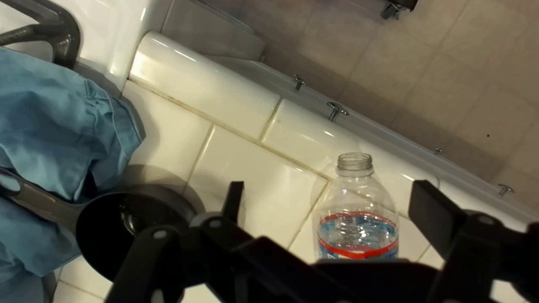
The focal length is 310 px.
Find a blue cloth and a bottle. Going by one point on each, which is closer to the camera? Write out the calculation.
Blue cloth: at (70, 136), depth ≈ 25.6 cm
Bottle: at (356, 216), depth ≈ 23.2 cm
Compare the depths: 23.2 < 25.6
Closer: bottle
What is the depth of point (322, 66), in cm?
115.1
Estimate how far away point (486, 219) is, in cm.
11.5
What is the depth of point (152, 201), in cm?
28.2
